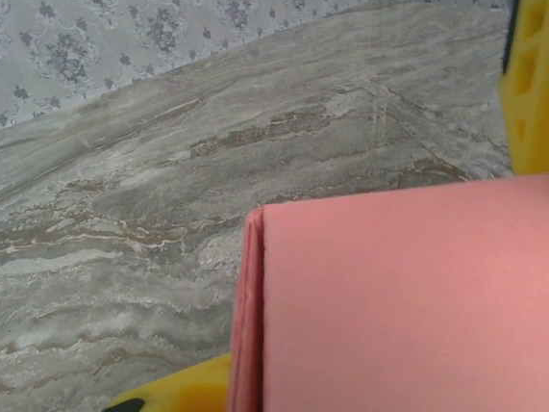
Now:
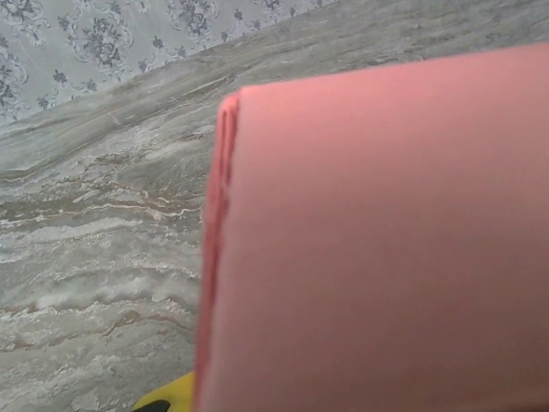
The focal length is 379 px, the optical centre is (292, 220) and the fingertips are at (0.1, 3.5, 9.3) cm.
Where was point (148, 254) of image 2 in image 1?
[131, 288]
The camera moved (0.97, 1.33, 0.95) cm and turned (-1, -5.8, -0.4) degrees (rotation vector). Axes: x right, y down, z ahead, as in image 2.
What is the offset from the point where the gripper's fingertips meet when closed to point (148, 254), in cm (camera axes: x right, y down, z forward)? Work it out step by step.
Match in image 1: (131, 288)
Lens distortion: small
Without the rotation = (131, 288) rotated by (1, 5.8, 0.4) degrees = (175, 278)
Shift in x = 175 − 148 = 27 px
Pixels from centre = 175 − 292 = -117 px
Depth = (focal length × move right − pixels from centre × move ahead) / shift = (379 × 0.97 − (-117) × 0.95) / 27 = (367.63 − (-111.15)) / 27 = 478.78 / 27 = 17.7 cm
Right of the camera = (x − centre x) × depth / focal length = (148 − 292) × 17.7 / 379 = -6.7 cm
Down from the camera = (y − centre y) × depth / focal length = (254 − 220) × 17.7 / 379 = 1.6 cm
From the fingertips = (right, down, depth) − fingertips = (-6.7, 1.6, 17.7) − (0.1, 3.5, 9.3) = (-6.8, -1.9, 8.4) cm
Between the fingers? no
